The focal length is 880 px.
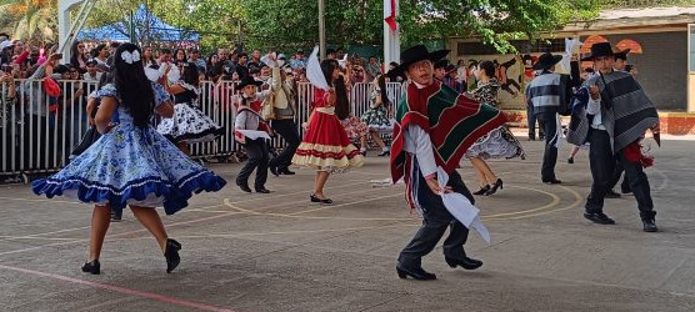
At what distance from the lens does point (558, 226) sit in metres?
8.86

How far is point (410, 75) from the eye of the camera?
21.0 feet

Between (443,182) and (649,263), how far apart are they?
74.2 inches

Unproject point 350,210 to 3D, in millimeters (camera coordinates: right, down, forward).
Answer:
(33, 614, 10090)

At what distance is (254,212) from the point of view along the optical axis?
990 centimetres

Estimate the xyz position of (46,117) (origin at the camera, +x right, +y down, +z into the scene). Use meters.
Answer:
(-4.58, -0.58, 13.34)

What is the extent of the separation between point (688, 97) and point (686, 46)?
9.15 feet

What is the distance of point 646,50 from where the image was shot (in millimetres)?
31727

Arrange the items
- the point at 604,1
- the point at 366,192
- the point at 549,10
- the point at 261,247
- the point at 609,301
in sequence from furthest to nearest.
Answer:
the point at 604,1 > the point at 549,10 > the point at 366,192 > the point at 261,247 > the point at 609,301

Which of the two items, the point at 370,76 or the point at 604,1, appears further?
the point at 604,1

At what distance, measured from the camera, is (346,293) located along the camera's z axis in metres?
5.91

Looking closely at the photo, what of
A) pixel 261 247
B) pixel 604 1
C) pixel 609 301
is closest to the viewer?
pixel 609 301

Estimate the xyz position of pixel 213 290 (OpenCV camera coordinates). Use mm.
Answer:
(-920, 916, 6073)

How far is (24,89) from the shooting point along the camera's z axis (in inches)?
515

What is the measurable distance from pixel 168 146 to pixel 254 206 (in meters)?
3.77

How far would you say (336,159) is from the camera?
11362 mm

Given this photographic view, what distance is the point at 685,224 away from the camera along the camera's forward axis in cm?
902

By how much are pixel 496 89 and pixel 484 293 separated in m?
8.90

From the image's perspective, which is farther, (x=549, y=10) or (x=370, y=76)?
(x=549, y=10)

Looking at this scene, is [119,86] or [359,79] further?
[359,79]

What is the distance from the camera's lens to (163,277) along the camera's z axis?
6488mm

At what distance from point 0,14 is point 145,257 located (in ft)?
118

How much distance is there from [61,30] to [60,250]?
12055 mm
